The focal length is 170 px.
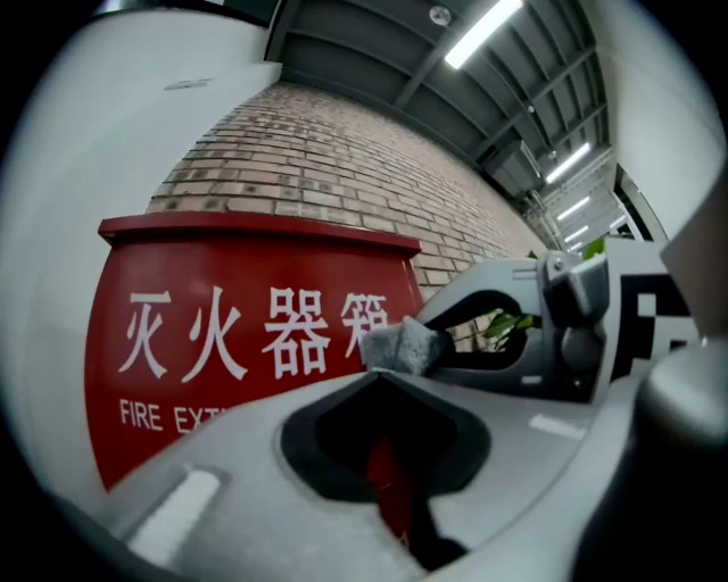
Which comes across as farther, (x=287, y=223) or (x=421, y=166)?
(x=421, y=166)

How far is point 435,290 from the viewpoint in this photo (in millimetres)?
513

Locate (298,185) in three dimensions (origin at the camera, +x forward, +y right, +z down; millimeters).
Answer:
(434, -211, -299)

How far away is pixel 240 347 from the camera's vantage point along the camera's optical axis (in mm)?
98

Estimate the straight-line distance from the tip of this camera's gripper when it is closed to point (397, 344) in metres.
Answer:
0.018

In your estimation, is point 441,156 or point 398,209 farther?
point 441,156

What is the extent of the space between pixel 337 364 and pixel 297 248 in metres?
0.106

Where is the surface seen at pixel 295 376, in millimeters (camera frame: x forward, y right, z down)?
(107, -53, 62)

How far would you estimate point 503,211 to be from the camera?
5.708 feet

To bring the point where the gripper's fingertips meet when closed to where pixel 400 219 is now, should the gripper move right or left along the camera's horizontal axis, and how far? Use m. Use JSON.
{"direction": "right", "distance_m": 0.097}

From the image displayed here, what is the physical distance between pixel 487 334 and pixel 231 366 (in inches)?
19.77

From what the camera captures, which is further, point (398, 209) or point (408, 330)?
point (398, 209)

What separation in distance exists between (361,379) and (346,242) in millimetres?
128

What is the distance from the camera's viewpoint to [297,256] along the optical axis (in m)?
0.143

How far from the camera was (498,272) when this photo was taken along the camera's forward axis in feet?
0.327

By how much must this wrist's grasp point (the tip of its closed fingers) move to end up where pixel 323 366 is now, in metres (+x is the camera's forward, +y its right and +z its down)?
(0.009, -0.043, 0.005)

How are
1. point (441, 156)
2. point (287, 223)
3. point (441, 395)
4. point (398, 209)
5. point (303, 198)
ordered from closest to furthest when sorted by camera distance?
point (441, 395)
point (287, 223)
point (303, 198)
point (398, 209)
point (441, 156)

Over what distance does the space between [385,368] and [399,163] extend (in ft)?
3.368

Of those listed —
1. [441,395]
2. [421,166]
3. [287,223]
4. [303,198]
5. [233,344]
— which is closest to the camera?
[441,395]

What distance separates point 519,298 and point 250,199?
1.728 ft

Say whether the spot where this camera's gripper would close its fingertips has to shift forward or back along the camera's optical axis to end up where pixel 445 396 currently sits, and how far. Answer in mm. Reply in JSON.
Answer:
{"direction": "back", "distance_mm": 47}

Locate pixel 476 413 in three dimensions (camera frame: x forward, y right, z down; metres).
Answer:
(0.045, 0.035, 0.042)

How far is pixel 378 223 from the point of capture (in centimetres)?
51.7

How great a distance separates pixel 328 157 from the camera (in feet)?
1.811

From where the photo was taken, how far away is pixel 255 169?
38.8 cm

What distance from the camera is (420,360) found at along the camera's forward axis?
0.106 metres

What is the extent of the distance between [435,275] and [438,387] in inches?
19.92
